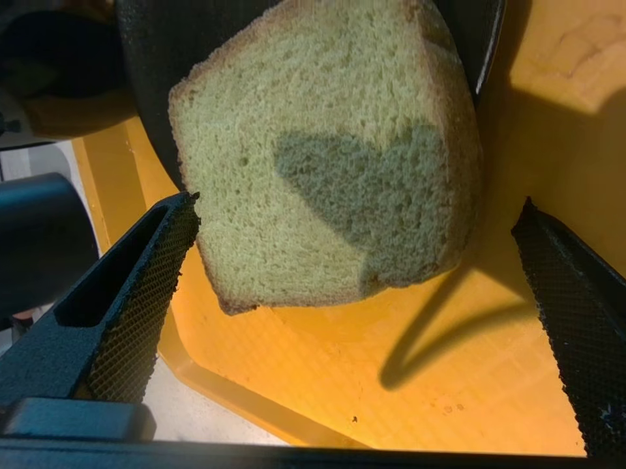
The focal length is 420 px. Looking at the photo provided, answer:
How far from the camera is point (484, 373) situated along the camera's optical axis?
0.484 ft

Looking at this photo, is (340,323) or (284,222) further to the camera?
(340,323)

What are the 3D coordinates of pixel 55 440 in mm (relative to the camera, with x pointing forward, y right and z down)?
(52, -33, 26)

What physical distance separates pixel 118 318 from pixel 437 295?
111mm

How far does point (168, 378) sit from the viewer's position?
35.8 cm

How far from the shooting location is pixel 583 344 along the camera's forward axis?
0.278ft

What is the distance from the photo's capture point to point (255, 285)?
171 mm

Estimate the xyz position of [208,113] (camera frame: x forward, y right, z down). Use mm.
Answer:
(172, -43, -50)

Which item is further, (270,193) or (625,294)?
(270,193)

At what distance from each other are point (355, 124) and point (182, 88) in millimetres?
100

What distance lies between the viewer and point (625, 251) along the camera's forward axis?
109 mm

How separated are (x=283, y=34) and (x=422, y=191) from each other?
7.3 centimetres

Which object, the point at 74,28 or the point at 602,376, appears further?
the point at 74,28

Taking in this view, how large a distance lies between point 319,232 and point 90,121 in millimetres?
176

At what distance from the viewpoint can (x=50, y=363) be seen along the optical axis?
0.066 m

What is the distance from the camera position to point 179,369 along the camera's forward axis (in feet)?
1.022

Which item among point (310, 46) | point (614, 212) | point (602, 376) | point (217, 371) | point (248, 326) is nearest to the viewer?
point (602, 376)

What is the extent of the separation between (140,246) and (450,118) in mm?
80

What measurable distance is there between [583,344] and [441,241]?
1.53 inches

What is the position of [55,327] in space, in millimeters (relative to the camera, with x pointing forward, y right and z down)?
(72, -45, 16)

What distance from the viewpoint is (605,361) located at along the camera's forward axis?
78mm

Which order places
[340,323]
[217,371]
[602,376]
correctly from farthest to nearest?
[217,371]
[340,323]
[602,376]

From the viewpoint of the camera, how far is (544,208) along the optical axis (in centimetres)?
12.0
